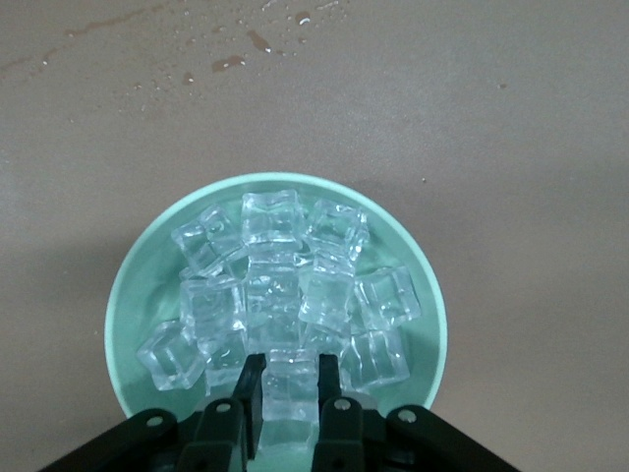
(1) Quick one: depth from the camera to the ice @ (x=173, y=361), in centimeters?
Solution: That's 16.5 cm.
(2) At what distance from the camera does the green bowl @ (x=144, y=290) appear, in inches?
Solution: I'd say 6.2 in.
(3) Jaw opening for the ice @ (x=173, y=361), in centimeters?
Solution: Just about 2.1 cm.
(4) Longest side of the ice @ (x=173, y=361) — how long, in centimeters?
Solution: My estimate is 2.9 cm.
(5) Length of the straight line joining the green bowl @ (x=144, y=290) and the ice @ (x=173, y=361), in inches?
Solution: The distance is about 1.3 in.
